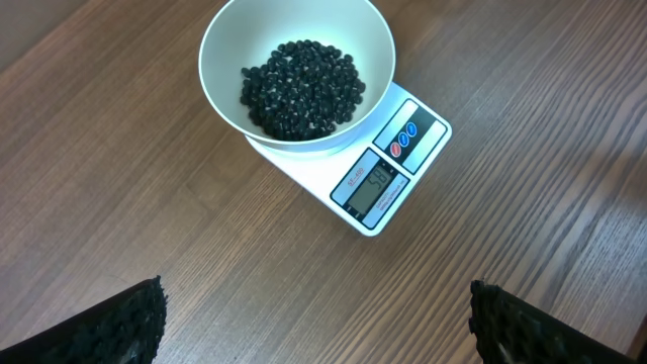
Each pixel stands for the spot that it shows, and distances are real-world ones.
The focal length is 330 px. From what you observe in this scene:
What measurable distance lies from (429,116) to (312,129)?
13.0 cm

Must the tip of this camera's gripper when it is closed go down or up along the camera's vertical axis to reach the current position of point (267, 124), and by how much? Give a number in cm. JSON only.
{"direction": "up", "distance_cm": 9.1}

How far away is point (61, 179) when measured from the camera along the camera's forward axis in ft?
1.183

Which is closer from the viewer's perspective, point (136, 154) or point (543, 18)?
point (136, 154)

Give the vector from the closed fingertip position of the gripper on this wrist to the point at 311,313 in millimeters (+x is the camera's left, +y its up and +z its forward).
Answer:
(12, -94, 226)

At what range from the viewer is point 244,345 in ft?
1.029

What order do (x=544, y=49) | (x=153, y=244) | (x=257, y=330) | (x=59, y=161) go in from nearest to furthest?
1. (x=257, y=330)
2. (x=153, y=244)
3. (x=59, y=161)
4. (x=544, y=49)

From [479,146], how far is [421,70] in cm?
11.3

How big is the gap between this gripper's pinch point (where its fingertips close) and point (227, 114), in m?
0.231

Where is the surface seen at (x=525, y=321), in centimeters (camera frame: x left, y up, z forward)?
(-4.5, -3.1, 7.4)

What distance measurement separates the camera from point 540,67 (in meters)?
0.389

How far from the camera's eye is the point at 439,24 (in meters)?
0.407

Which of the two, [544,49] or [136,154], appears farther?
[544,49]

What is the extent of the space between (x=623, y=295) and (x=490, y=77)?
0.265 m

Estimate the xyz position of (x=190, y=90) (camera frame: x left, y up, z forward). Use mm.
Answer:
(159, 110, 387)

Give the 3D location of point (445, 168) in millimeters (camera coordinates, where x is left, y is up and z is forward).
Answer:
(-131, 16, 358)

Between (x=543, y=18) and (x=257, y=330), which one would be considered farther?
(x=543, y=18)

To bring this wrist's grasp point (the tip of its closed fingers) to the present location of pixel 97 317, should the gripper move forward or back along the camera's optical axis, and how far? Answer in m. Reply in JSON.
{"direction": "back", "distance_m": 0.026}

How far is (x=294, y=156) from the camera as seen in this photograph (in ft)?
1.067

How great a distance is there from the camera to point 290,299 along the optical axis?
32.4 cm

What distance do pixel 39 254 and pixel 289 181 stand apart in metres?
0.271

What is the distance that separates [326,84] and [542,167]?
0.253m

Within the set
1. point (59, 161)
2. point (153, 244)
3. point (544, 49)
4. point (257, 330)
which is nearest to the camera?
point (257, 330)

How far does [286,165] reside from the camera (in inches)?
13.26

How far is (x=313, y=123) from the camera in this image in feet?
1.051

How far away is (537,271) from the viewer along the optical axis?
1.079ft

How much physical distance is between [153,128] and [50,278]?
186 mm
